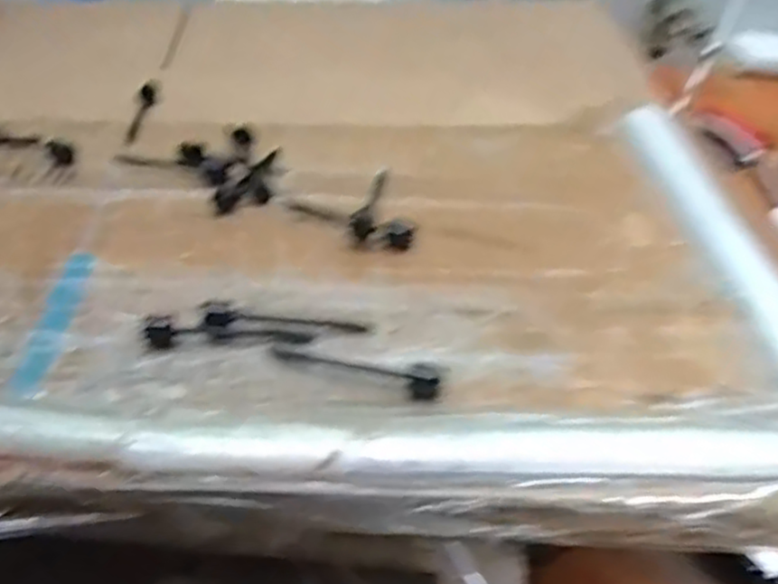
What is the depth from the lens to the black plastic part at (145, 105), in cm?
55.0
